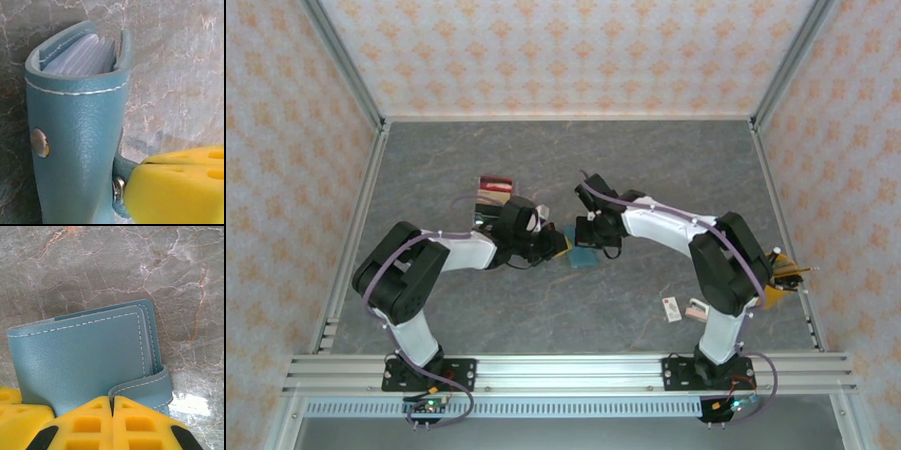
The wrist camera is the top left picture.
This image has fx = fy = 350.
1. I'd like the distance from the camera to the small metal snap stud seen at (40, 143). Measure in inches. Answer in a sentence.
The depth of the small metal snap stud seen at (40, 143) is 3.0 in.
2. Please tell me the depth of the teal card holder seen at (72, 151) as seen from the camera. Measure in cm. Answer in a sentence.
From where the picture was taken, the teal card holder seen at (72, 151) is about 7.5 cm away.
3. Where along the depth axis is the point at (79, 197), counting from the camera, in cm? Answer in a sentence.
In camera coordinates, the point at (79, 197) has a depth of 7.9 cm.
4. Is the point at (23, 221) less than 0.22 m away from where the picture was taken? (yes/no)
yes
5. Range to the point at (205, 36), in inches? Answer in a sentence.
The point at (205, 36) is at a depth of 10.5 in.
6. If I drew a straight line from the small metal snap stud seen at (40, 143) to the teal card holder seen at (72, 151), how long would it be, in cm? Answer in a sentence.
The vector from the small metal snap stud seen at (40, 143) to the teal card holder seen at (72, 151) has a length of 0.7 cm.
